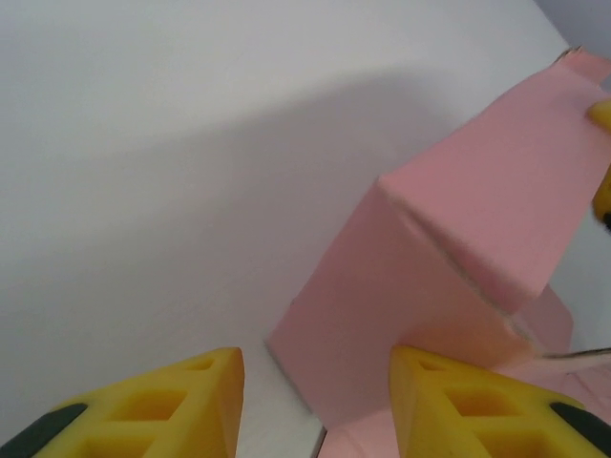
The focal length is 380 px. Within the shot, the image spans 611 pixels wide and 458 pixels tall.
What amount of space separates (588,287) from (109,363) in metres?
0.318

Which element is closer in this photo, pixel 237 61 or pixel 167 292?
pixel 167 292

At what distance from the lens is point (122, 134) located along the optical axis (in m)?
0.159

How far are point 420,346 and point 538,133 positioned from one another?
0.224 ft

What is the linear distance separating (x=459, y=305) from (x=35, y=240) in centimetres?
13.6

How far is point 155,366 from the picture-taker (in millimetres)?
130

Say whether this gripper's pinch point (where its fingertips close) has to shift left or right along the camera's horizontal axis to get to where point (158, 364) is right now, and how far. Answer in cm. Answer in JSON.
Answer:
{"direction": "left", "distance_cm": 5.3}

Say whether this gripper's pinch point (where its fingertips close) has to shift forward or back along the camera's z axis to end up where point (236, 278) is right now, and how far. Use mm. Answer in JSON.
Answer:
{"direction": "forward", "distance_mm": 64}

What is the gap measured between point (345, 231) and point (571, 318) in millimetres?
245

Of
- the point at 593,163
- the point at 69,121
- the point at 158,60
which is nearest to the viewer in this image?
the point at 593,163

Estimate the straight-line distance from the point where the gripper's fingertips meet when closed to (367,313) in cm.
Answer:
2.0

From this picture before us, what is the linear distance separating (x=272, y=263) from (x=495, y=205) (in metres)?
0.104

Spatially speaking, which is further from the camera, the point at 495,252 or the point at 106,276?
the point at 106,276

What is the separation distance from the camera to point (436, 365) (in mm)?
79

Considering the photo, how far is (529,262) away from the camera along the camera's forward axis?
0.073 m

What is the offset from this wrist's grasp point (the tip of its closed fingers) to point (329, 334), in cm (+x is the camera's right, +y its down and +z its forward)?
(0.6, -0.3, 1.8)

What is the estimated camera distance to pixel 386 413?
0.364ft

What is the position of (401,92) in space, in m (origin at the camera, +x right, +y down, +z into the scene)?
(0.072, -0.099, 0.270)

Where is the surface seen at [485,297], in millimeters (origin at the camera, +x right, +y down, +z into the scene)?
(36, 13, 73)

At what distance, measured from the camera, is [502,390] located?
0.068 m

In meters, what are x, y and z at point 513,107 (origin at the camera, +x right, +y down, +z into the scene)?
(0.062, -0.036, 0.110)

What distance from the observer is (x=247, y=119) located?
0.637 ft

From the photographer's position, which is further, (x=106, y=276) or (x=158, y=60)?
(x=158, y=60)

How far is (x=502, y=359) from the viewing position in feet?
0.243

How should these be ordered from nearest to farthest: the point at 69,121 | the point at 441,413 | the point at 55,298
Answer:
the point at 441,413 → the point at 55,298 → the point at 69,121

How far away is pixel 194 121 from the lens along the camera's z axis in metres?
0.179

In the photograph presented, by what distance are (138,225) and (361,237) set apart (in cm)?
9.9
